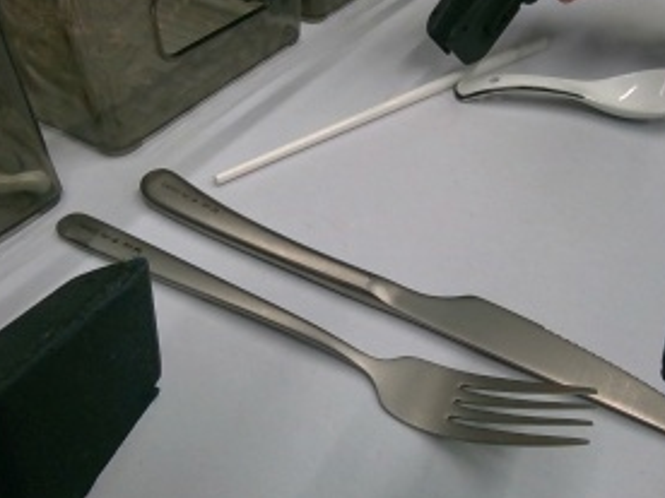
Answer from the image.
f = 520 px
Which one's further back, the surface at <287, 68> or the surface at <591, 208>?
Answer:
the surface at <287, 68>
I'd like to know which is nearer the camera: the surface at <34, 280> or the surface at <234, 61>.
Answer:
the surface at <34, 280>
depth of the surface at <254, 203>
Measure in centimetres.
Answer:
~22.0 cm
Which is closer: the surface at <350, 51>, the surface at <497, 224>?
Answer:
the surface at <497, 224>
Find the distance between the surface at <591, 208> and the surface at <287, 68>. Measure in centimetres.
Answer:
~17.8 cm
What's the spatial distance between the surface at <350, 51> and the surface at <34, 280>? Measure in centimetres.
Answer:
~21.4 cm
